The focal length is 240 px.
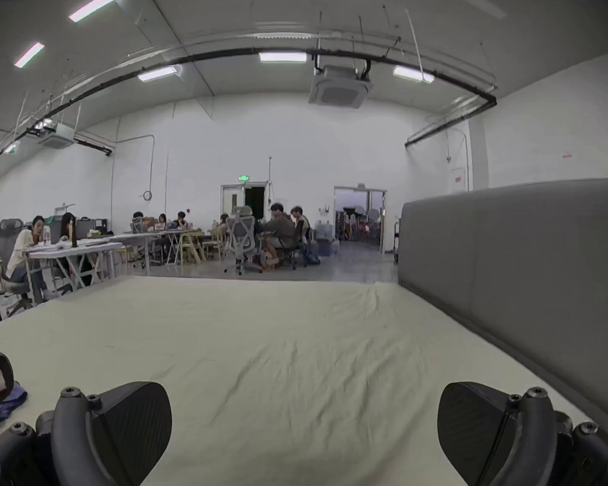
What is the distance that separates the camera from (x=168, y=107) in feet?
21.908

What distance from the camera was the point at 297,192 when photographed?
721.6 centimetres

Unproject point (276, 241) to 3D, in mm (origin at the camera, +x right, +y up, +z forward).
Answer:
(-532, 28, 4536)

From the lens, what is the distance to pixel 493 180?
5590 mm

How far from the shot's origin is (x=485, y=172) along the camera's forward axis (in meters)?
5.893

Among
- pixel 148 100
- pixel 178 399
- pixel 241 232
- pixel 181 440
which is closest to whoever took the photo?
pixel 181 440

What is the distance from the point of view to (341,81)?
11.375 feet

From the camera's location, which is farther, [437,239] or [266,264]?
[266,264]

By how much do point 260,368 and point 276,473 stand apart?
0.301 metres

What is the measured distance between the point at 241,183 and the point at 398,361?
721.5 centimetres

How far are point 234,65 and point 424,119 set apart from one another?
21.076 feet

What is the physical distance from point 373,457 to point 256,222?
3943 millimetres

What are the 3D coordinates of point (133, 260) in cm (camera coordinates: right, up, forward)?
(-402.6, -32.3, 468.2)

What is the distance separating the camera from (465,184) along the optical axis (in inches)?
250.33

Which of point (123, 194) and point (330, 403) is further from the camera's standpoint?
point (123, 194)

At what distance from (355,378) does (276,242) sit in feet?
13.538

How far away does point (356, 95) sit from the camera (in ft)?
12.642

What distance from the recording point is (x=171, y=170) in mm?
6882

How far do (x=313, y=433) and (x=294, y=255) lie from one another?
4.495 meters

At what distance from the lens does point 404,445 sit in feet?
0.873

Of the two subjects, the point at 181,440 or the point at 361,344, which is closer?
the point at 181,440

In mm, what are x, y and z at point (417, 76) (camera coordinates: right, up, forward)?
(3015, 4600, 4983)

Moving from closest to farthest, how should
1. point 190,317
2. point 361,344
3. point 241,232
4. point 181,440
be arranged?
1. point 181,440
2. point 361,344
3. point 190,317
4. point 241,232
